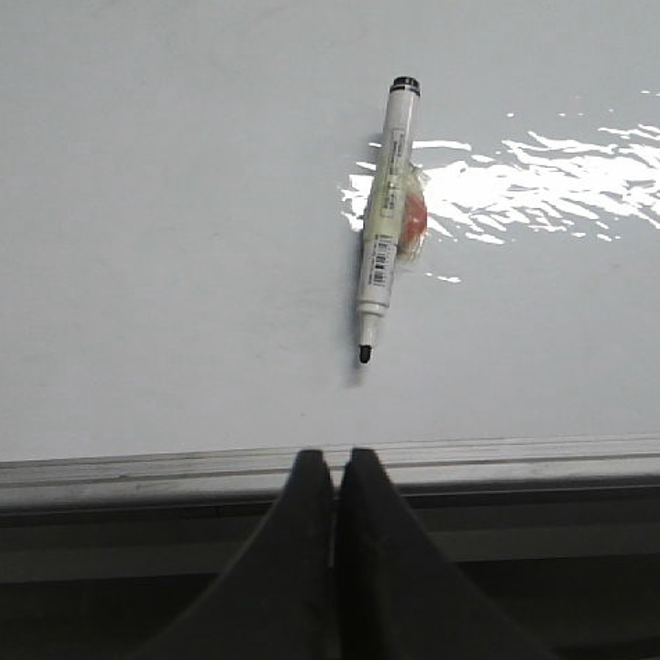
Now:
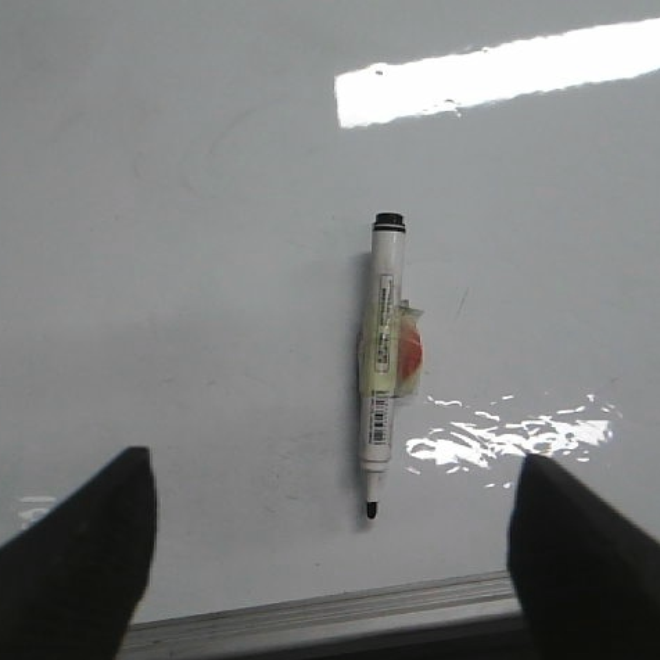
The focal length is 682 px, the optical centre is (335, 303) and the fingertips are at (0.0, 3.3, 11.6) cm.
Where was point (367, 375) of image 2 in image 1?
[372, 222]
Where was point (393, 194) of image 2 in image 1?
[409, 70]
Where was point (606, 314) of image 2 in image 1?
[609, 205]
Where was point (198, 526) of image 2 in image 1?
[184, 366]
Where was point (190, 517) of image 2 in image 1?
[176, 357]
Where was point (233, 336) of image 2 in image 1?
[240, 194]
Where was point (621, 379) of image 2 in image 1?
[623, 266]
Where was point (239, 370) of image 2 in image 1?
[242, 226]
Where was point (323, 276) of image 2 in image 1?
[334, 149]
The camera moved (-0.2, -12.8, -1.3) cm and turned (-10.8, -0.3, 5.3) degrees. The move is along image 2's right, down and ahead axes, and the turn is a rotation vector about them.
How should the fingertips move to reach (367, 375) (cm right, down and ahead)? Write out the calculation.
In image 1: (372, 222)
Lens distortion: small
Corrected for the turn = (372, 222) rotated by (10.8, 0.3, -5.3) degrees = (363, 84)
Shift in y = 84 - 375 = -291 px
Pixels from centre = 84 - 303 = -219 px
Depth = (focal length * move down - pixels from centre * move ahead) / shift = (682 * (-12.8) - (-219) * (-1.3)) / (-291) = (-8729.6 - 284.7) / (-291) = -9014.3 / (-291) = 31.0 cm
Right of the camera = (x - centre x) * depth / focal length = (367 - 335) * 31.0 / 682 = 1.5 cm
Down from the camera = (y - centre y) * depth / focal length = (375 - 303) * 31.0 / 682 = 3.3 cm
Offset = (right, down, depth) - fingertips = (1.5, 3.3, 31.0) - (0.0, 3.3, 11.6) = (1.5, 0.0, 19.4) cm
Would the fingertips close on that exact spot? no
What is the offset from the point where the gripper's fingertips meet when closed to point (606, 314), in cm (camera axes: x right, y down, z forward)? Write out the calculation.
In image 1: (609, 205)
Lens distortion: small
Corrected for the turn = (609, 205) rotated by (10.8, 0.3, -5.3) degrees = (610, 41)
Shift in y = 41 - 314 = -273 px
Pixels from centre = 41 - 303 = -262 px
Depth = (focal length * move down - pixels from centre * move ahead) / shift = (682 * (-12.8) - (-262) * (-1.3)) / (-273) = (-8729.6 - 340.6) / (-273) = -9070.2 / (-273) = 33.2 cm
Right of the camera = (x - centre x) * depth / focal length = (606 - 335) * 33.2 / 682 = 13.2 cm
Down from the camera = (y - centre y) * depth / focal length = (314 - 303) * 33.2 / 682 = 0.5 cm
Offset = (right, down, depth) - fingertips = (13.2, 0.5, 33.2) - (0.0, 3.3, 11.6) = (13.2, -2.8, 21.6) cm
Would the fingertips close on that exact spot? no
